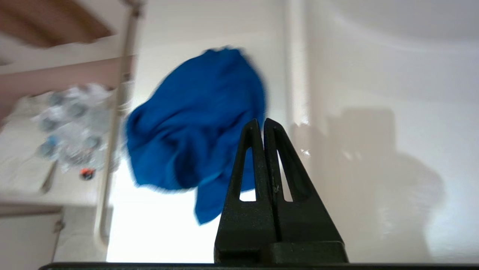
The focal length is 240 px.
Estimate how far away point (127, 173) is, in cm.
31.6
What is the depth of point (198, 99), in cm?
23.8
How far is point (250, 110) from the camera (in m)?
0.250
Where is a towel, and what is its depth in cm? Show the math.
Position in the image: (194, 128)
Edges: (163, 188), (229, 48)
Apparent size = √((229 − 163)² + (188 − 48)²) = 155 px
Physical size ≈ 16.3 cm
Distance = focal length × physical size / apparent size = 240 × 16.3 / 155 = 25.2 cm
